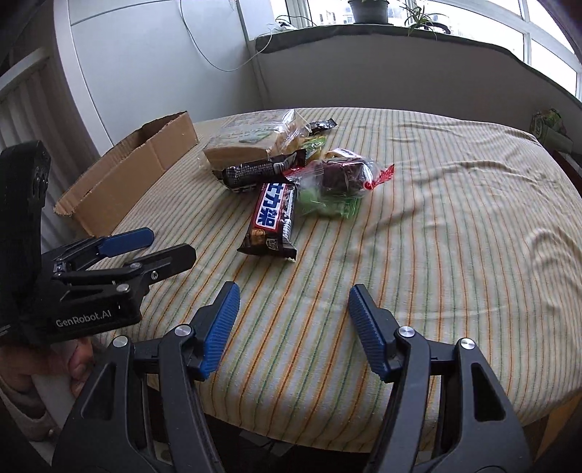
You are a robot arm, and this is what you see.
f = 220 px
The spot at pixel column 425, row 128 has a depth from the camera of 9.9 inches.
Given the spot at pixel column 175, row 280 and the spot at pixel column 224, row 225, the farther one from the lens is the spot at pixel column 224, row 225.
When the spot at pixel column 382, row 386 and the spot at pixel column 347, row 152 are compared by camera distance, the farther is the spot at pixel column 347, row 152.
